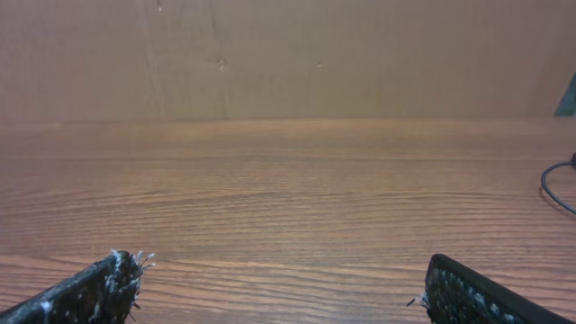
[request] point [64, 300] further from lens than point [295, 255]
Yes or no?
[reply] no
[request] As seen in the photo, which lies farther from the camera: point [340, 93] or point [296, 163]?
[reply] point [340, 93]
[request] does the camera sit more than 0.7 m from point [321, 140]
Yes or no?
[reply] no
